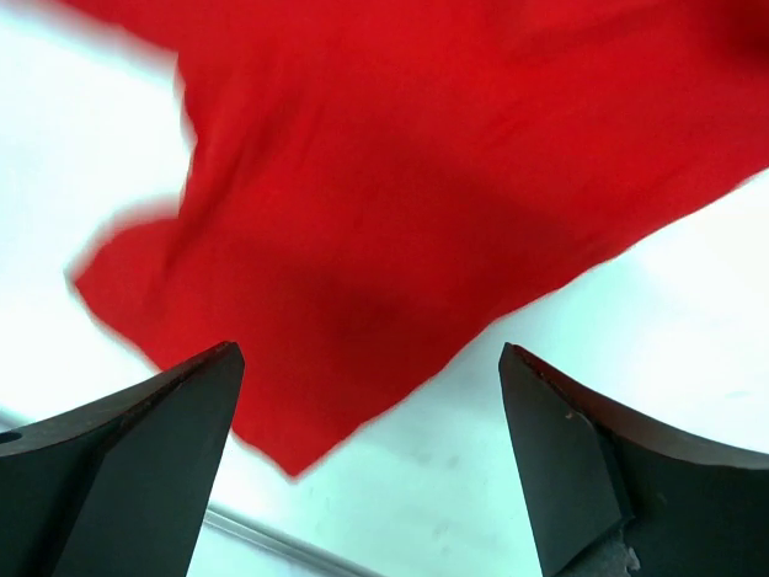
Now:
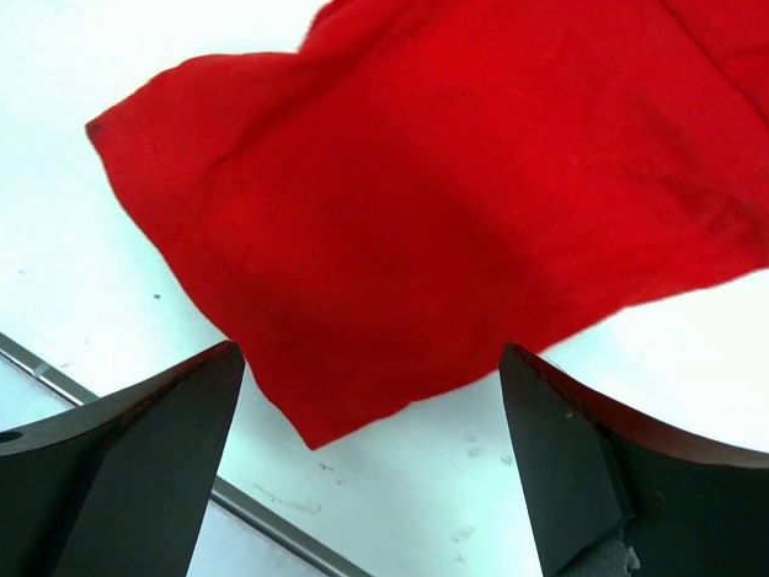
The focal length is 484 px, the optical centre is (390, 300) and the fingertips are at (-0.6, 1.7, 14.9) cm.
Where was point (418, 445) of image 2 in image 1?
[397, 456]
